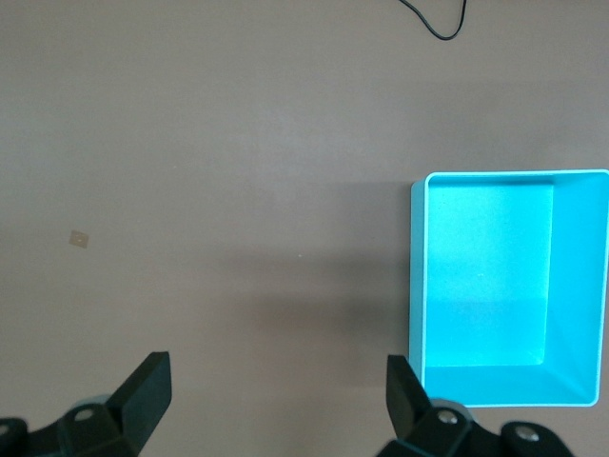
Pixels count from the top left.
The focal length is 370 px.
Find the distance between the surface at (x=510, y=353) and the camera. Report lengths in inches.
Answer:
23.2
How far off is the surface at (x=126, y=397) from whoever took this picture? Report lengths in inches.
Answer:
4.6
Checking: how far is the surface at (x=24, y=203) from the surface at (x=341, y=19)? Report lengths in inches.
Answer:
22.6
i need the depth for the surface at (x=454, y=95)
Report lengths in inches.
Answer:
22.0
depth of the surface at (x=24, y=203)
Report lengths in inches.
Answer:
23.0
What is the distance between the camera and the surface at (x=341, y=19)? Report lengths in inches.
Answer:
21.7
